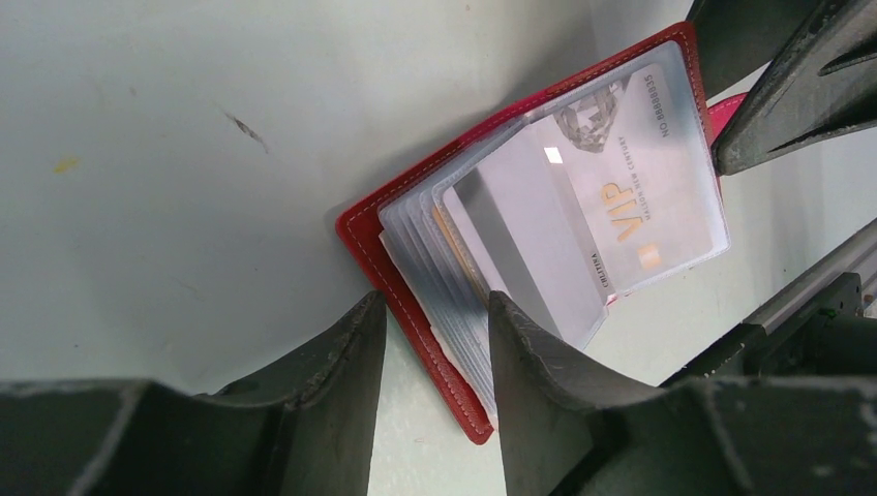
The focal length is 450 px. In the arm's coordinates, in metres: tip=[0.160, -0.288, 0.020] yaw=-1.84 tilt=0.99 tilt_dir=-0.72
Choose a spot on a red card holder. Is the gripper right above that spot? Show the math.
Red card holder: pixel (357, 224)
Going straight down, the gripper lands at: (436, 302)
Offset right in the picture ≈ -0.024 m
Offset up in the picture ≈ 0.026 m
Picture right, in the arm's axes = (cos(yaw), sin(yaw)) = (cos(-1.84), sin(-1.84)) = (-0.266, -0.964)
Picture up, in the arm's axes = (-sin(yaw), cos(yaw)) = (0.964, -0.266)
Move = offset right · picture right + offset up · picture up = -0.024 · (-0.266, -0.964) + 0.026 · (0.964, -0.266) = (0.031, 0.016) m
New position = tip + move = (0.160, -0.288) + (0.031, 0.016) = (0.191, -0.272) m
Length of the move = √(0.031² + 0.016²) = 0.035 m
Lined up (within 0.02 m)? 0.035 ≥ 0.02, so no
